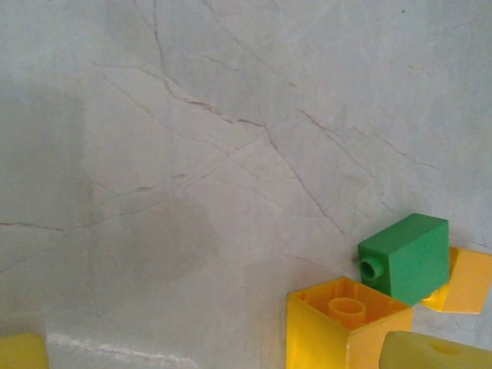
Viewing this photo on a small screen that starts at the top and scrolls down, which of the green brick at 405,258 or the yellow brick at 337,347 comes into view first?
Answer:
the green brick
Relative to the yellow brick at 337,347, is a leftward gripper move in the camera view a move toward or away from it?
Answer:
away from
